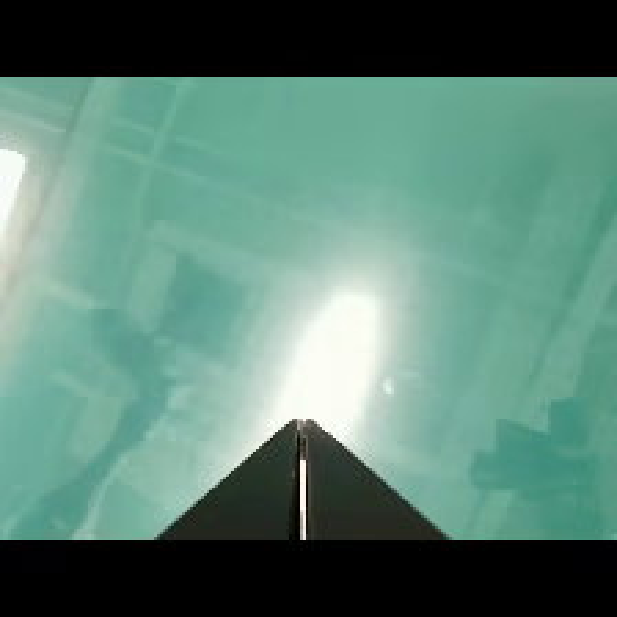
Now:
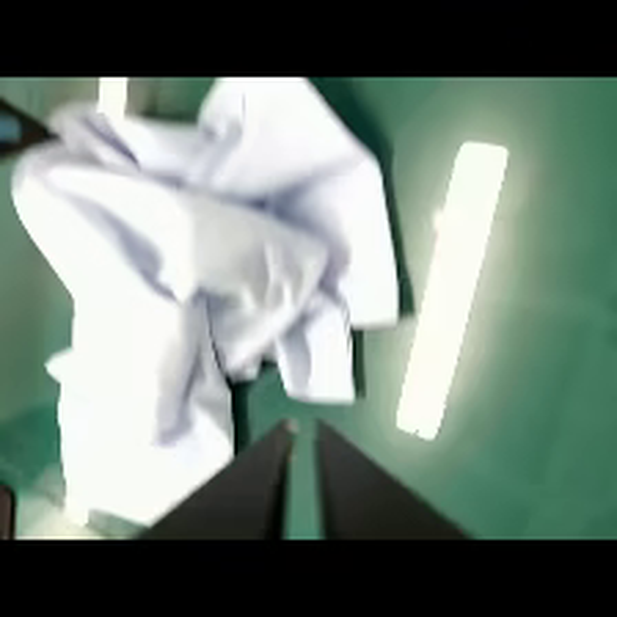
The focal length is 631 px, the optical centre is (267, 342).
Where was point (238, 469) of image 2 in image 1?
on the gripper
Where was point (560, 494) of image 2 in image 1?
out of view
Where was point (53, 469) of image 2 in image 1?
out of view
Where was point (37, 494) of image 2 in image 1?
out of view
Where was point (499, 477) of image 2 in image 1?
out of view
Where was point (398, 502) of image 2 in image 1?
on the gripper
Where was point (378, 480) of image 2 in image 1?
on the gripper
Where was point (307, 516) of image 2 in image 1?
out of view
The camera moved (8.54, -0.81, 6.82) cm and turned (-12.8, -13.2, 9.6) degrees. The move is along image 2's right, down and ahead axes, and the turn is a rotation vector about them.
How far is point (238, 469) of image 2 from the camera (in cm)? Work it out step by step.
Match in image 1: it moves with the camera, so can't triangulate
Depth by eye ~ 13.2 cm
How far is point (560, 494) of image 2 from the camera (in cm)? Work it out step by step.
Match in image 1: out of view, so can't triangulate
Depth by eye ~ 30.8 cm
